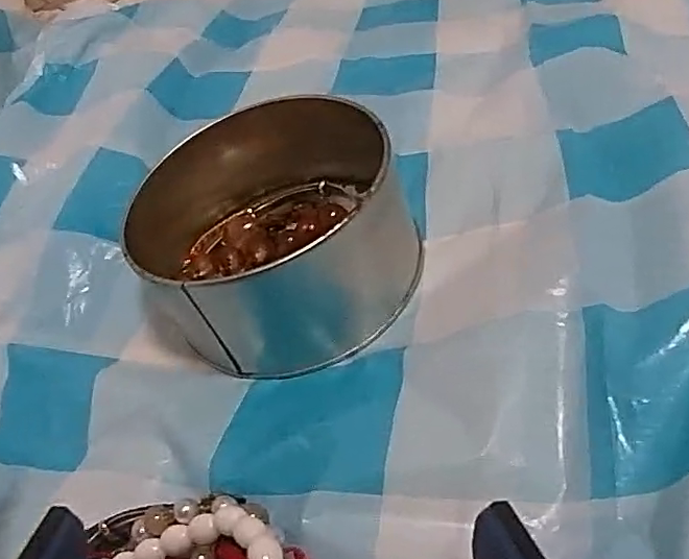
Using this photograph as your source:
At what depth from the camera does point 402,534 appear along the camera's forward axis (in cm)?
15.2

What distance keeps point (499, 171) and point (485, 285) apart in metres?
0.067

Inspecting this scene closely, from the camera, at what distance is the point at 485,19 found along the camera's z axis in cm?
37.2

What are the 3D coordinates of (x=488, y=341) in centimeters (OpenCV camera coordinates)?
(4.1, 1.7, 18.2)

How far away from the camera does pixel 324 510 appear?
6.37 inches

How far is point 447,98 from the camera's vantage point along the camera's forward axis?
303mm

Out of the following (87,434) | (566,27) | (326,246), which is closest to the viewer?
(326,246)

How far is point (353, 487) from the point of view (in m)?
0.164

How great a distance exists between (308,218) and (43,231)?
123 mm

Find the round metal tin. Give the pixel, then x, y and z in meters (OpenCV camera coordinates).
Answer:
(278, 282), at (-0.019, 0.001, 0.184)

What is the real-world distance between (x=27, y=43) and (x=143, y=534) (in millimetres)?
505

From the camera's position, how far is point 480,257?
8.58 inches

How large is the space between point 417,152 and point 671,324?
0.471 feet

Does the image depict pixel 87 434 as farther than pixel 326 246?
Yes

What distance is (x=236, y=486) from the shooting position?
17.5 centimetres

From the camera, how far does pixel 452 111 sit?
293 millimetres

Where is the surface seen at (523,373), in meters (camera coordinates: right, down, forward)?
(0.049, 0.025, 0.171)

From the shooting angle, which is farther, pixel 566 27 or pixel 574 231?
pixel 566 27
